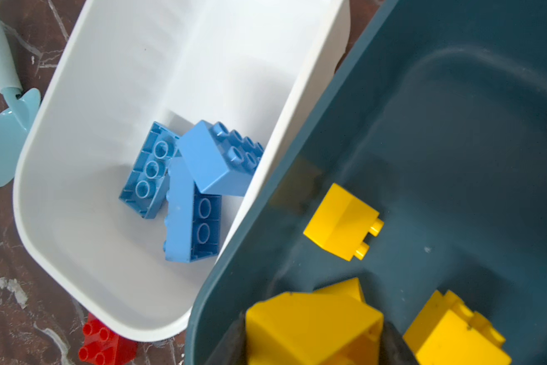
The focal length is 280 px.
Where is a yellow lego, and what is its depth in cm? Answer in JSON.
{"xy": [309, 344], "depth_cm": 7.1}
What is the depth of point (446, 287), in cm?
16.3
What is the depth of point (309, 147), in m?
0.13
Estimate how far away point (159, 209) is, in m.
0.22
